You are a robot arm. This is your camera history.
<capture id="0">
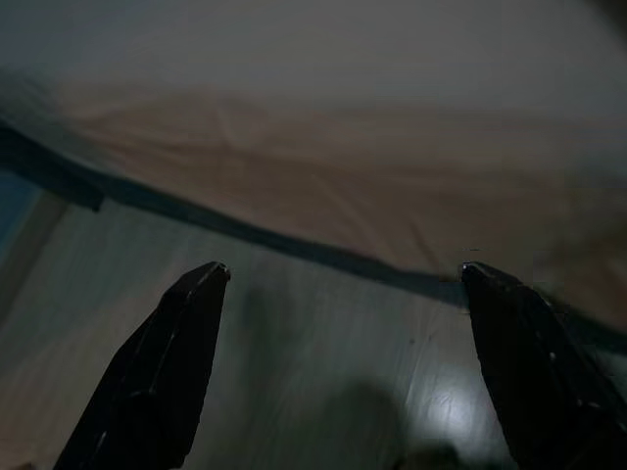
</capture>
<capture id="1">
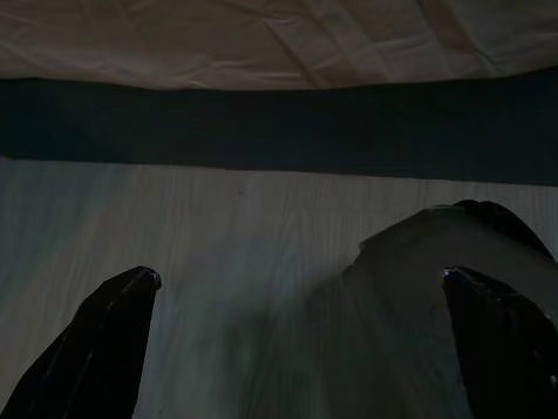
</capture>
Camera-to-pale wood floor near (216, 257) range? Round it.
54 cm
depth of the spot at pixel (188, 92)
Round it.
40 cm
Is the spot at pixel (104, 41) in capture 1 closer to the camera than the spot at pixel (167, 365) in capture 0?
no
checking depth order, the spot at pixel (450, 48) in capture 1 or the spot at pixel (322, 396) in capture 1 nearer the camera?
the spot at pixel (450, 48) in capture 1
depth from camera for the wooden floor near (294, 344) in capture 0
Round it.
63 cm
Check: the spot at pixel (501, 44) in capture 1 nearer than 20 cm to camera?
no
